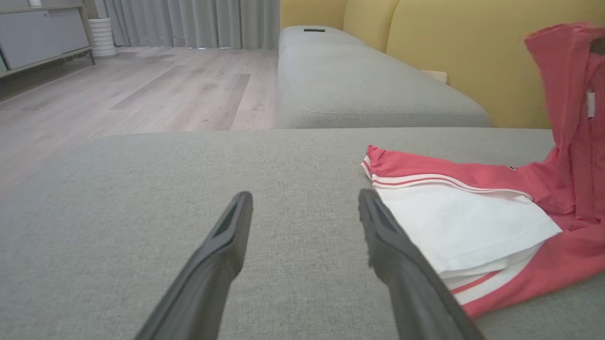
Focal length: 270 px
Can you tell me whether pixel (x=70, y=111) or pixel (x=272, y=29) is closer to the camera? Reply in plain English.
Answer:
Looks like pixel (x=70, y=111).
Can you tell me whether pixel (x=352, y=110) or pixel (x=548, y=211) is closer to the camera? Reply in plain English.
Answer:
Looks like pixel (x=548, y=211).
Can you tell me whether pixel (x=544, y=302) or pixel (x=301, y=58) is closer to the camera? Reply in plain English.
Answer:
Looks like pixel (x=544, y=302).
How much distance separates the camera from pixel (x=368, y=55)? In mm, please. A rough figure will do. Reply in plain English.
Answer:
I'd estimate 1188 mm.
